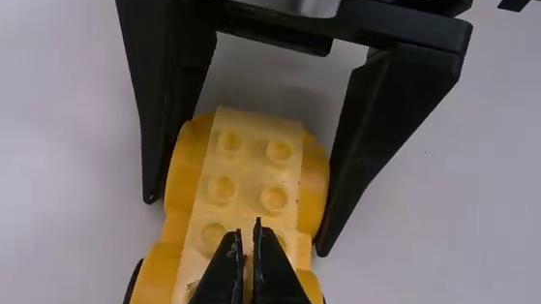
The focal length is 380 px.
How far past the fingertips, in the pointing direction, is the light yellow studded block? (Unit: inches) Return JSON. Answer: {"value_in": 1.4}
